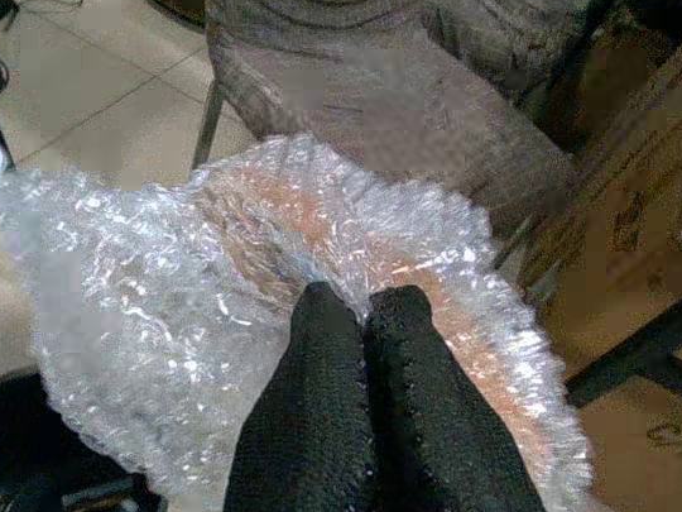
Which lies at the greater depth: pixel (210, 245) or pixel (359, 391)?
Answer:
pixel (210, 245)
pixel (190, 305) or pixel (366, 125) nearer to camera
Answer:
pixel (190, 305)
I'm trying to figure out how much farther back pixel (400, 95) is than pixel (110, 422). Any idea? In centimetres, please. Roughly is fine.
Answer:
about 61 cm
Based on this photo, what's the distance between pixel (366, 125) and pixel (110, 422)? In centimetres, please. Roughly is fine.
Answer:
about 58 cm
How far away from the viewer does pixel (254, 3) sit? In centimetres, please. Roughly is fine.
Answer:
about 68 cm
